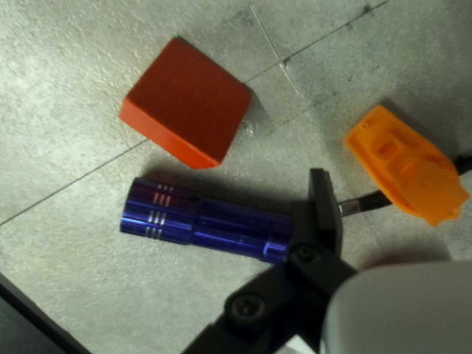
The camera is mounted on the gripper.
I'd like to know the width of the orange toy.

around 2.9 cm

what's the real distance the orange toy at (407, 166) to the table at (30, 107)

around 15.6 cm

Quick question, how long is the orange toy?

around 5.8 cm

